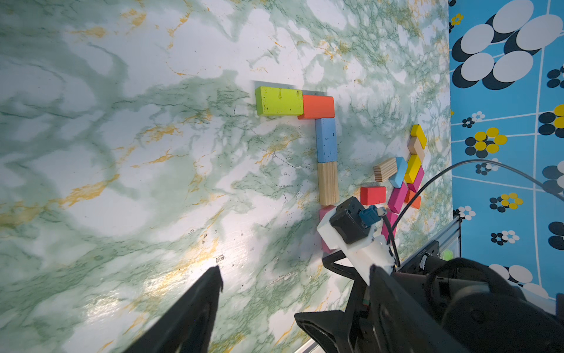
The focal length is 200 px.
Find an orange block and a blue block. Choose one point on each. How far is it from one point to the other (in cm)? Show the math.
Orange block: at (318, 104), depth: about 27.7 cm
Blue block: at (326, 131), depth: about 28.7 cm
Difference in the image plane: about 3.6 cm
Depth difference = 28.7 - 27.7 = 1.0 cm
Distance = sqrt(difference in the image plane^2 + depth difference^2) = sqrt(3.6^2 + 1.0^2) = 3.7 cm
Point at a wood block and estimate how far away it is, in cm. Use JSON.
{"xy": [279, 102], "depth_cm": 23.8}
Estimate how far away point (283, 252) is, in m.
0.262
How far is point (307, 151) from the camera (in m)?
0.285
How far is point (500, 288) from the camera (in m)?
0.113
